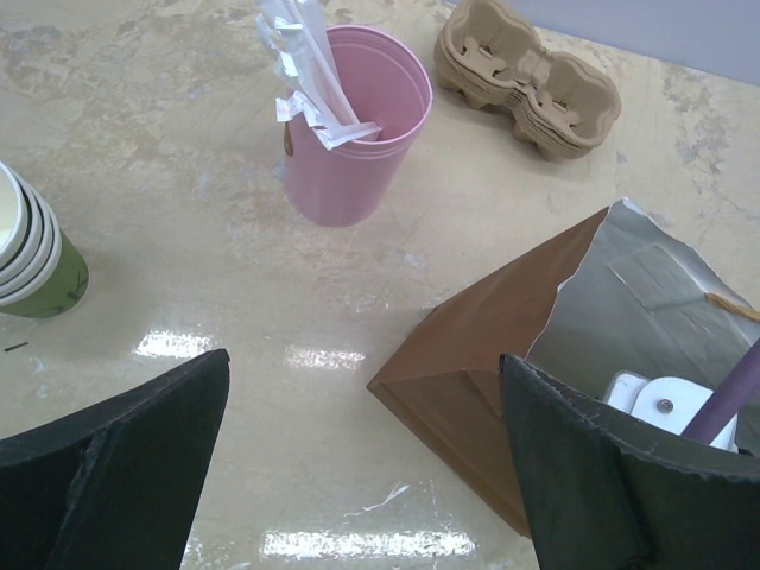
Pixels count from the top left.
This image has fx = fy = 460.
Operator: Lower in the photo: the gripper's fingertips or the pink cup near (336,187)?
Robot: The gripper's fingertips are lower in the photo.
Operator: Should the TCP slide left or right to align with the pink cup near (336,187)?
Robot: It's left for the pink cup near (336,187).
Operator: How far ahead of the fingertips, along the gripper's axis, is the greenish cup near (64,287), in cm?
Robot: About 15 cm along the axis.
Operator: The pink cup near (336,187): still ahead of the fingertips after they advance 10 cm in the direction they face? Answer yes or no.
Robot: Yes
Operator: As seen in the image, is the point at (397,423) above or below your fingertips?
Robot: In the image, the point at (397,423) is below the fingertips.
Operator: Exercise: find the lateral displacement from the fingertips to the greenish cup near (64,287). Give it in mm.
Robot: My estimate is 233 mm left.
